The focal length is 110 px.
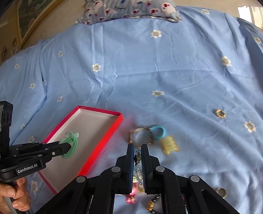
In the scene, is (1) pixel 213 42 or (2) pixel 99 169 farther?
(1) pixel 213 42

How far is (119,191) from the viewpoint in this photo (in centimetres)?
5.6

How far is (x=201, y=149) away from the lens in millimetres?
190

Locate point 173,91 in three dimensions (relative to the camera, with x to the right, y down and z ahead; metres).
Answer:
(0.146, -0.056, 0.381)

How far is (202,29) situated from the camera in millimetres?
343

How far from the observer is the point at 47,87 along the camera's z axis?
695 millimetres

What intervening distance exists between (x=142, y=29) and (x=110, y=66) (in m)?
0.239

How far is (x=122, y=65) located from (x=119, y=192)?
1.673 feet

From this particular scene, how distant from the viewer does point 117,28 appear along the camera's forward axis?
18.37 inches

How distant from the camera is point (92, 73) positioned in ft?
1.727

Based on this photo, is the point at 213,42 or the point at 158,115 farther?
the point at 213,42

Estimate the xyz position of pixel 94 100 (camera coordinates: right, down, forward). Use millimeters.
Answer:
(-167, -33, 500)

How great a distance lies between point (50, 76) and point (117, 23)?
22.86 inches

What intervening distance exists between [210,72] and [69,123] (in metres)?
0.573

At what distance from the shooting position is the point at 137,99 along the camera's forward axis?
393mm

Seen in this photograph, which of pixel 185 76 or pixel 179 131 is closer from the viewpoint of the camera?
pixel 179 131

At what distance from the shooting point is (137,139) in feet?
0.880

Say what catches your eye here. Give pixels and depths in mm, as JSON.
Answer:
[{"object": "blue daisy bedsheet", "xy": [170, 73], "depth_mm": 421}]
